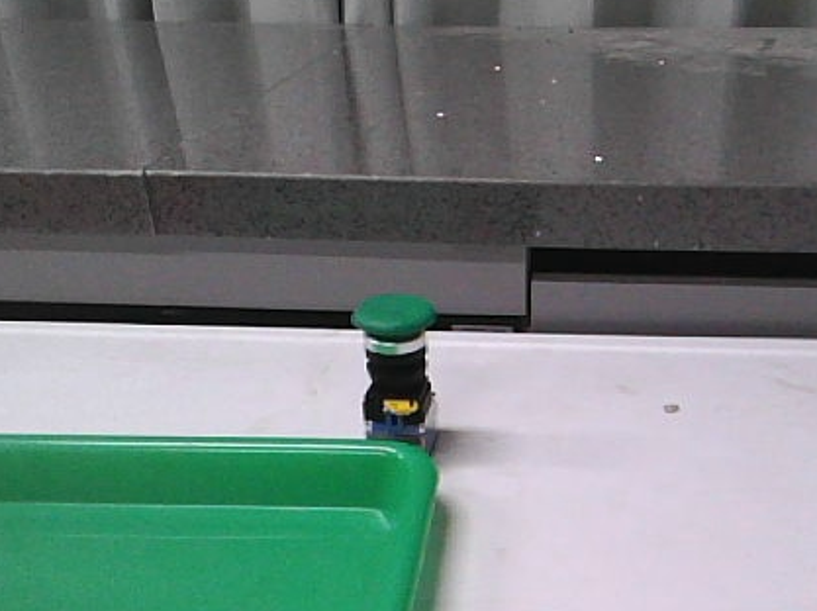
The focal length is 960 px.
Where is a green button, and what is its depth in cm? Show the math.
Position in the image: (392, 318)
Opposite edges: (353, 317), (435, 317)
Apparent size = 435 - 353 = 82 px
True size ≈ 3.7 cm
Depth = focal length × true size / apparent size = 960 × 3.7 / 82 = 43.3 cm
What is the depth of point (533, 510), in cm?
43.7
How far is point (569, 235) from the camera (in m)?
0.561
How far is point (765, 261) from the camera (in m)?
0.577
